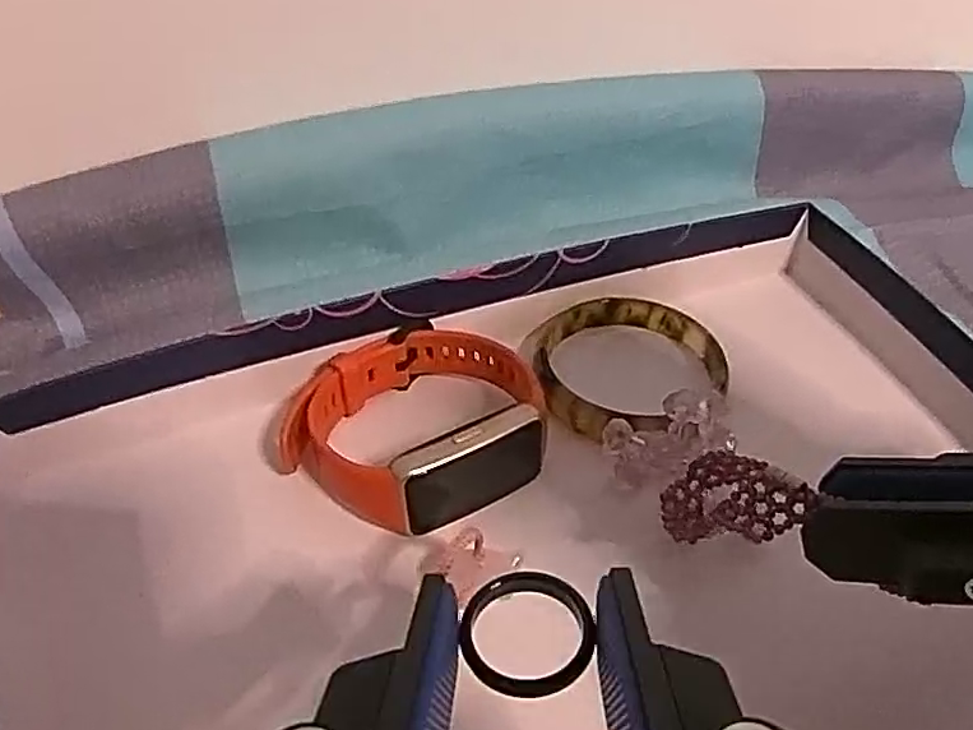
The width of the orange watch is 6.8 centimetres.
